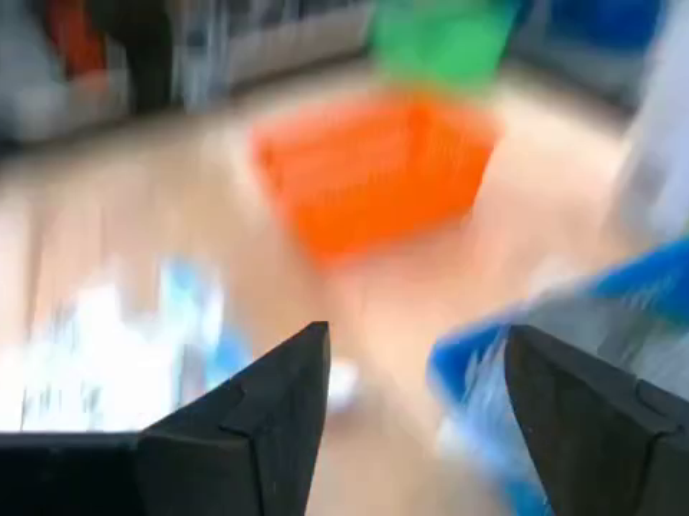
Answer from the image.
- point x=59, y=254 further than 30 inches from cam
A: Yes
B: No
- B
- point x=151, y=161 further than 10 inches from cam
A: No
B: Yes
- B
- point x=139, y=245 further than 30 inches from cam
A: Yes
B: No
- B
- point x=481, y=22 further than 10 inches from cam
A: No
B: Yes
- B
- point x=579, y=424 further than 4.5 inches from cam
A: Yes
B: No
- B
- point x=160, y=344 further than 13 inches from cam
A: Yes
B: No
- B
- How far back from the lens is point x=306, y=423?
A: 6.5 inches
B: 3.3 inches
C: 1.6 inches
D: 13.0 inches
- B
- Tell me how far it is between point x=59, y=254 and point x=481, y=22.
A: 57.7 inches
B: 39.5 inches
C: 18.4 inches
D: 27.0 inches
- C
